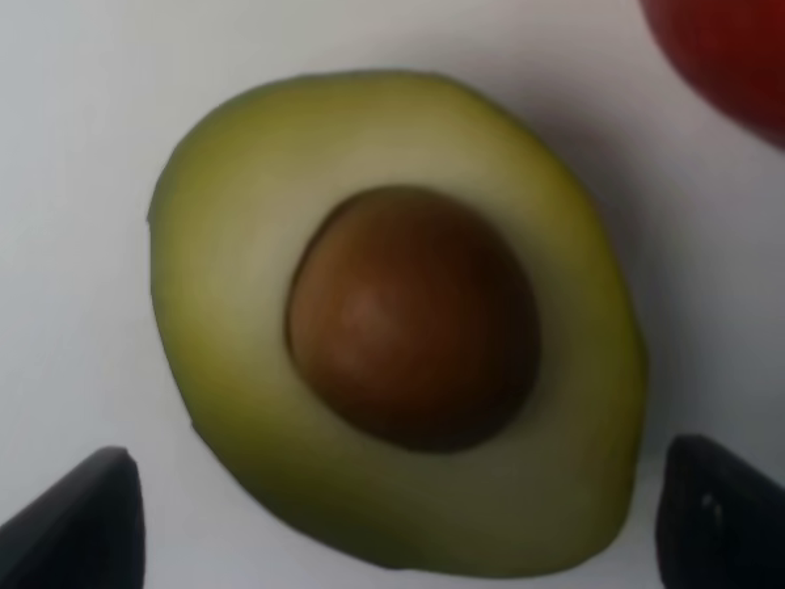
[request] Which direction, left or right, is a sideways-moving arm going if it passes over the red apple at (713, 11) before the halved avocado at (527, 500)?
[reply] Left.
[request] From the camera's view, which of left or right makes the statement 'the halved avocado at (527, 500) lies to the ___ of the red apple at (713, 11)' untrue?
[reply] Right.
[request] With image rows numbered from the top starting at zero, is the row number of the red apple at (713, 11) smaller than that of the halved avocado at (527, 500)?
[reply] Yes.
